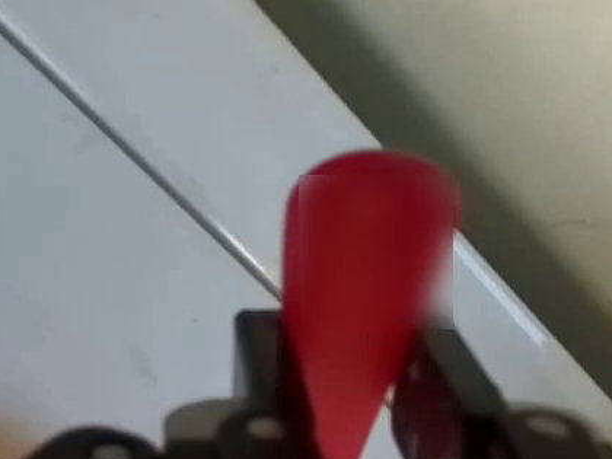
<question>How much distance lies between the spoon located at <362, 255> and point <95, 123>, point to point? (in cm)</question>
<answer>about 21.5 cm</answer>
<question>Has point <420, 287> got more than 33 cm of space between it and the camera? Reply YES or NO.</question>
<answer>NO</answer>
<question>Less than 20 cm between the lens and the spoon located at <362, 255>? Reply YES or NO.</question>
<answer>YES</answer>
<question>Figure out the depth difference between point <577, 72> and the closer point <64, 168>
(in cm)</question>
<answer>about 13.3 cm</answer>
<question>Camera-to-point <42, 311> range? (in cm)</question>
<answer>about 32.2 cm</answer>
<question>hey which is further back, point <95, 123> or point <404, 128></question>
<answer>point <404, 128></answer>
